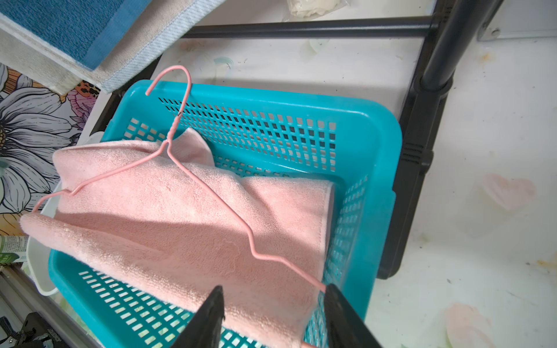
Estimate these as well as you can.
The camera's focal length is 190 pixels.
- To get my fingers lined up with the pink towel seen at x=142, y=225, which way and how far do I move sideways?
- Left by 17.1 cm.
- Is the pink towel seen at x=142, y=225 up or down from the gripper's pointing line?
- Down.
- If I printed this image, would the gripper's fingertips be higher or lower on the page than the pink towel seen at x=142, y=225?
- Lower.
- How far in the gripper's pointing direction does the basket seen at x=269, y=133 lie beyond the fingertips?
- 16.3 cm.
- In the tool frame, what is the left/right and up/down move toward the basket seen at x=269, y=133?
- Left by 0.6 cm, up by 3.3 cm.
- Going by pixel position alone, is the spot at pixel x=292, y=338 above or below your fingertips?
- Below.
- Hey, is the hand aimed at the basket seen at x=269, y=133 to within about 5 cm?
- Yes.
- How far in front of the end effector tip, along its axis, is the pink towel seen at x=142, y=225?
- 13.7 cm.
